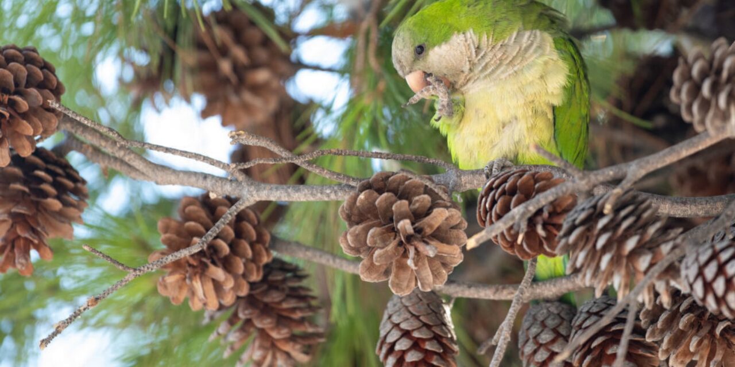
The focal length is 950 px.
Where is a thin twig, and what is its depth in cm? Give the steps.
Location: (346, 153)
Endpoints: (231, 164), (452, 164)
Span in the image = 452 - 231 = 221 px
Actual span: about 11.8 cm
Distance from the camera = focal length * actual span / span in the image = 950 * 11.8 / 221 = 50.7 cm
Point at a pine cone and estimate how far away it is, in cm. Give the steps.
Location: (403, 232)
Endpoints: (349, 195), (453, 269)
Span in the image = sqrt((453 - 349)^2 + (269 - 195)^2) = 128 px
Actual span: about 6.5 cm
Distance from the camera = focal length * actual span / span in the image = 950 * 6.5 / 128 = 48.2 cm
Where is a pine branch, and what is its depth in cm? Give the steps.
Location: (451, 285)
Endpoints: (270, 246), (583, 288)
Span in the image = sqrt((583 - 270)^2 + (288 - 246)^2) = 316 px
Actual span: about 18.8 cm
Distance from the camera = focal length * actual span / span in the image = 950 * 18.8 / 316 = 56.5 cm
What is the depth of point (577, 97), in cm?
68.9
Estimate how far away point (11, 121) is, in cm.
52.7
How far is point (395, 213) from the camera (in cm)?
48.9
